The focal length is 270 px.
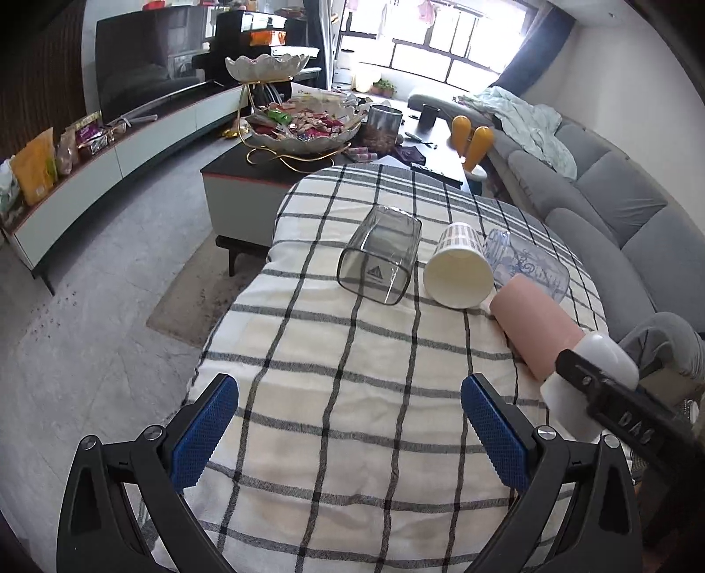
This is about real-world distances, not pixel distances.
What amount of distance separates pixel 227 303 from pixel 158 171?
1238 mm

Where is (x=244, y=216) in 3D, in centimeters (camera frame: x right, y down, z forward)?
(-26.6, -21.0, 62.8)

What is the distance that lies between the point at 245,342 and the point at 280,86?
2559 millimetres

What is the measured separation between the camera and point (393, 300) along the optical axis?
10.66 inches

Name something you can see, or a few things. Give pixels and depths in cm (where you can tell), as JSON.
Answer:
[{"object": "tiered snack bowl", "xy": [300, 124], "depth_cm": 54.7}, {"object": "dark coffee table", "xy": [247, 185], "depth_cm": 55.3}, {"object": "grey sofa", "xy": [617, 194]}, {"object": "smoky clear square cup", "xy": [379, 260]}, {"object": "low TV cabinet", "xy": [110, 163]}]

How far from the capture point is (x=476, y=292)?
25.6 centimetres

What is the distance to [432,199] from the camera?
1.361 ft

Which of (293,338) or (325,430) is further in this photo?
(293,338)

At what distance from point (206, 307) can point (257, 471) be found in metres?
0.734

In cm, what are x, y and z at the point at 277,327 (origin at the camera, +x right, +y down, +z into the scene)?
(-6.3, 2.5, 23.3)

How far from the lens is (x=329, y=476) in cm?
16.5

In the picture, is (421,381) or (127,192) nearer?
(421,381)

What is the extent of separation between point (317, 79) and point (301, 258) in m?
3.119

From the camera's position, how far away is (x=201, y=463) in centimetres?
6.7

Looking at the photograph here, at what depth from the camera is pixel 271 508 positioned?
14.2 centimetres

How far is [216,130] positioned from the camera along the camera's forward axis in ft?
5.354

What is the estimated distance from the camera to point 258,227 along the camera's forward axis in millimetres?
647

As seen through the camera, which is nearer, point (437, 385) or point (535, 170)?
point (437, 385)
